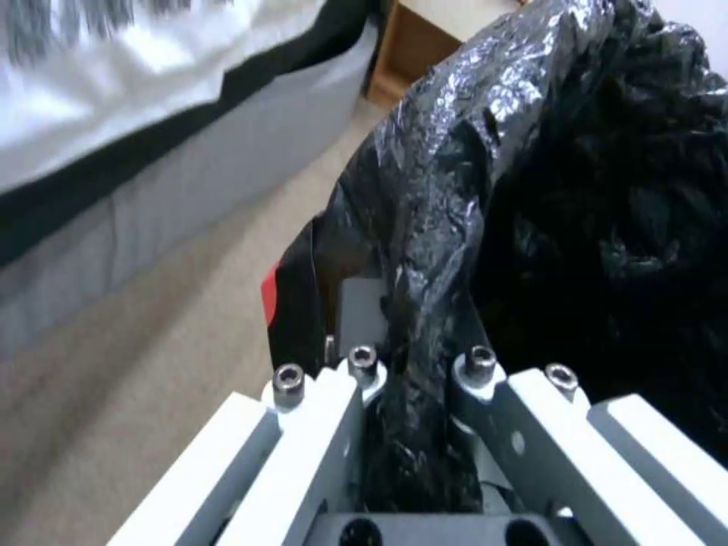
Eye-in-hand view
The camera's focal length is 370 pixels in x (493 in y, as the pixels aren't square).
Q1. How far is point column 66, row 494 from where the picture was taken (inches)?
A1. 15.3 in

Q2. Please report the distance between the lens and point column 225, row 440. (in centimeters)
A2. 7.3 cm

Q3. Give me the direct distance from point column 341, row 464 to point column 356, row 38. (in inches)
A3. 46.2 in

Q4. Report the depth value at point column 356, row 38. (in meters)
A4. 1.113 m

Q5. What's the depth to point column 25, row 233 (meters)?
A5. 0.310 m

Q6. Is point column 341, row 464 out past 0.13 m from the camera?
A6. no

